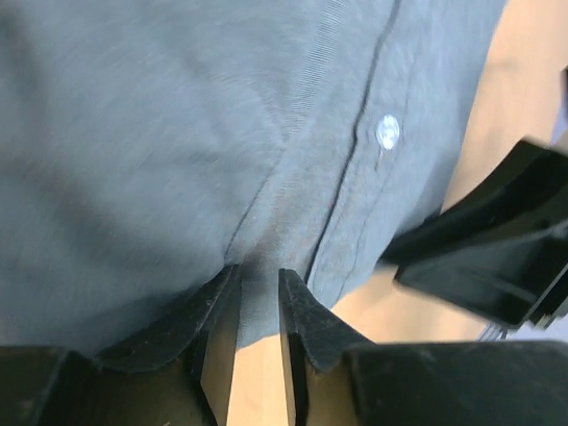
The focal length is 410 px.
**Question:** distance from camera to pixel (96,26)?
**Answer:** 0.101 metres from the camera.

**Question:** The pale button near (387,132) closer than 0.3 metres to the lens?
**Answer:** Yes.

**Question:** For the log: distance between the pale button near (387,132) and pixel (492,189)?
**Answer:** About 0.079 metres, straight-line.

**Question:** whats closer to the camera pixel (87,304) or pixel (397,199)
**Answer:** Pixel (87,304), it seems.

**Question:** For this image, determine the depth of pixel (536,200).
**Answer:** Estimated at 0.228 metres.

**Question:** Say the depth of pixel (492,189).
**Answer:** Around 0.240 metres.

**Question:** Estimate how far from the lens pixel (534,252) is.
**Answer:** It's about 0.225 metres away.

